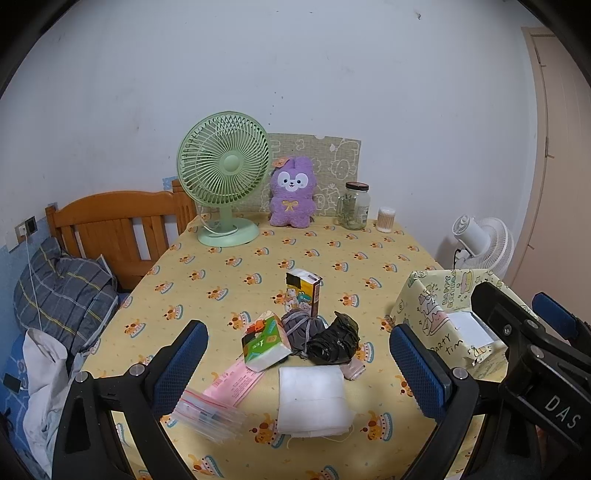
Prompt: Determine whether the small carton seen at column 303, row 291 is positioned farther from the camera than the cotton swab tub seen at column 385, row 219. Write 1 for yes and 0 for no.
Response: 0

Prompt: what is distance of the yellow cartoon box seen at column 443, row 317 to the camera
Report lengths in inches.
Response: 8.2 inches, roughly.

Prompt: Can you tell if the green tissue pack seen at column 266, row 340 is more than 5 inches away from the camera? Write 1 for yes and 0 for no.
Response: 1

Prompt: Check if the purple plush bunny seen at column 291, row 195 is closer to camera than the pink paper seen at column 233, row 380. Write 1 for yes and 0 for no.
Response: 0

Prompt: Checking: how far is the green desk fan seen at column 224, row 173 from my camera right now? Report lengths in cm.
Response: Approximately 42.5 centimetres.

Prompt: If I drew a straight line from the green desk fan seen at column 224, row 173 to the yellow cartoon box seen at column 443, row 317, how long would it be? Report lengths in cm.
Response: My estimate is 44.7 centimetres.

